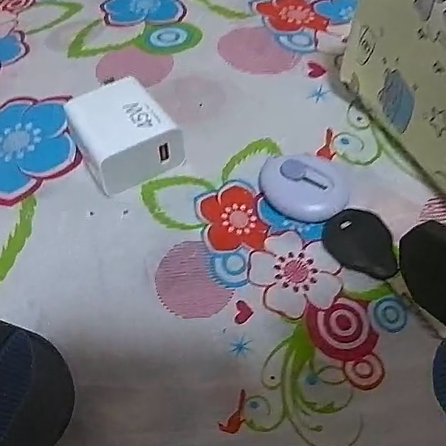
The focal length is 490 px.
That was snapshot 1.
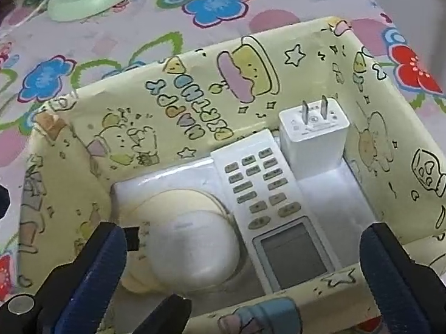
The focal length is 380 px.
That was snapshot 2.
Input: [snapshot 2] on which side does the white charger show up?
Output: right
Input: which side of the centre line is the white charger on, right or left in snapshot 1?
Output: left
